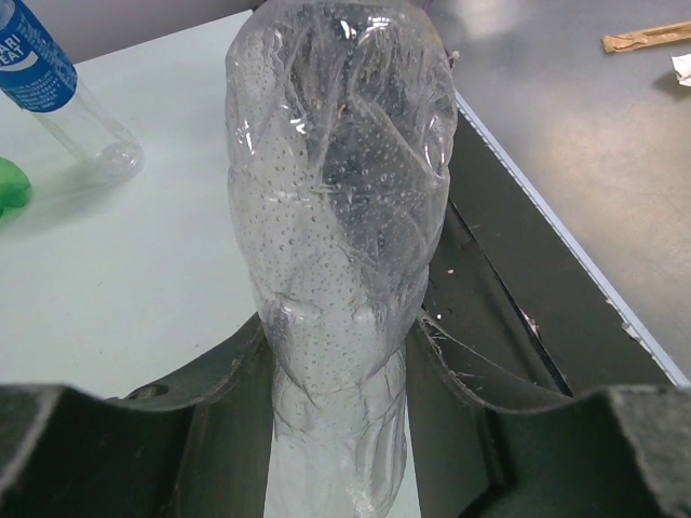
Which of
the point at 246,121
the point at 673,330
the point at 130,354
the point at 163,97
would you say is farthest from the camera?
the point at 163,97

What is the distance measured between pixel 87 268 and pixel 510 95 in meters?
0.425

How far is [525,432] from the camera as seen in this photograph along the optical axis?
0.049m

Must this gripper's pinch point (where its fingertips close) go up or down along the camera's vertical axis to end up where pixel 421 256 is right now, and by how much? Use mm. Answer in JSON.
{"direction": "up", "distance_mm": 19}

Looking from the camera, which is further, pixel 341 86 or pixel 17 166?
pixel 17 166

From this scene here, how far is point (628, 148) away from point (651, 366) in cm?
19.4

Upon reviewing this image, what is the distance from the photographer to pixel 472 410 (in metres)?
0.068

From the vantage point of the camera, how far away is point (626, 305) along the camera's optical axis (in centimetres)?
28.0

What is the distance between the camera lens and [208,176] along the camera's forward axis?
41.2 centimetres

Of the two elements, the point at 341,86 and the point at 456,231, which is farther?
the point at 456,231

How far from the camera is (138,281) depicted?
1.163 feet

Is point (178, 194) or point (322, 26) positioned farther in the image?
point (178, 194)

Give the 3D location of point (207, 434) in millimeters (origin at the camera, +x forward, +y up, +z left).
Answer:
(67, -28, 23)

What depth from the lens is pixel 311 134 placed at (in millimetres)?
84

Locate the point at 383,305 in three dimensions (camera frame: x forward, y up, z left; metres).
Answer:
(0.103, -0.011, -0.008)

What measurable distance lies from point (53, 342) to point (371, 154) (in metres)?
0.356

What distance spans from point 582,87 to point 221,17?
526 mm

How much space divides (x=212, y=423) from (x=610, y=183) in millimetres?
365

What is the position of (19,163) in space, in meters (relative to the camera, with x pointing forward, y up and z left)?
(0.466, 0.110, 0.367)

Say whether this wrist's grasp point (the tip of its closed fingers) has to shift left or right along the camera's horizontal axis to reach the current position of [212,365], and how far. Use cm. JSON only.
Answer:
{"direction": "left", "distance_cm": 2.8}

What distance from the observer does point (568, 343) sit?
27.1 cm

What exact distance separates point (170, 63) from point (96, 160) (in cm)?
20.1

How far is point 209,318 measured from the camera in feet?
1.067

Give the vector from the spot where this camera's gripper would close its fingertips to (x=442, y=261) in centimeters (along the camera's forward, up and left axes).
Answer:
(17.0, 1.8, -7.2)

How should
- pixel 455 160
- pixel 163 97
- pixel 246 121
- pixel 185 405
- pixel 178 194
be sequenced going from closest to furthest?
pixel 185 405
pixel 246 121
pixel 455 160
pixel 178 194
pixel 163 97

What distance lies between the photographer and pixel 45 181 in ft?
1.451

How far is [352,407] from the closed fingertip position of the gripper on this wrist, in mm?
38
